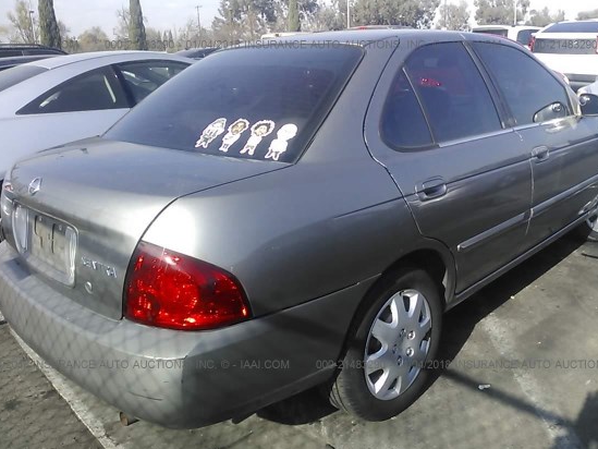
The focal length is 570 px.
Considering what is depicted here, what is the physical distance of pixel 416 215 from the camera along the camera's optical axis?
7.96ft

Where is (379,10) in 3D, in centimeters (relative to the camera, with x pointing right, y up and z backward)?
(631, 1674, -4520)

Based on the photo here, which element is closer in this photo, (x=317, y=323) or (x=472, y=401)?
(x=317, y=323)

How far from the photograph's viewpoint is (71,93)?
4803 millimetres

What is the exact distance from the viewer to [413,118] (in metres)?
2.64

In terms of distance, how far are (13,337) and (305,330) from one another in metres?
2.24

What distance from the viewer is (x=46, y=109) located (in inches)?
181

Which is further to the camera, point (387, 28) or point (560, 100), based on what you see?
point (560, 100)

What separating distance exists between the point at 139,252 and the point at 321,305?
665 millimetres

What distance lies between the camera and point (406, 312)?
2562mm

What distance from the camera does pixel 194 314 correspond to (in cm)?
184

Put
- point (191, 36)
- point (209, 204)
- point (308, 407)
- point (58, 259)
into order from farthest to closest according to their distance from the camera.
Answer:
point (191, 36) > point (308, 407) > point (58, 259) > point (209, 204)

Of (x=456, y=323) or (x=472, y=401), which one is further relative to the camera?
(x=456, y=323)

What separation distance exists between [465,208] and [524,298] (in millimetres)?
1436

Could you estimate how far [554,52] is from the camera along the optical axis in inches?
491

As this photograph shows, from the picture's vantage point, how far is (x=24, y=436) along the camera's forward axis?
8.47 feet

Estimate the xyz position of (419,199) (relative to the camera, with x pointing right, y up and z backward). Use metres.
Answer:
(0.52, 0.10, -2.45)

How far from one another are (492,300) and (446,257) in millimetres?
1326

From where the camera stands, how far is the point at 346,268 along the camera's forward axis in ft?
7.01

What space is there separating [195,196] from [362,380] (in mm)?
1091

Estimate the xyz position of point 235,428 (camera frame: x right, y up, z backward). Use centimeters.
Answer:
(-29, -93, -261)

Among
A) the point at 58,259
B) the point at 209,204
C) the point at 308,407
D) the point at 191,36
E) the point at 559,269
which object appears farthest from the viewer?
the point at 191,36

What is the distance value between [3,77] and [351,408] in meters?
4.39
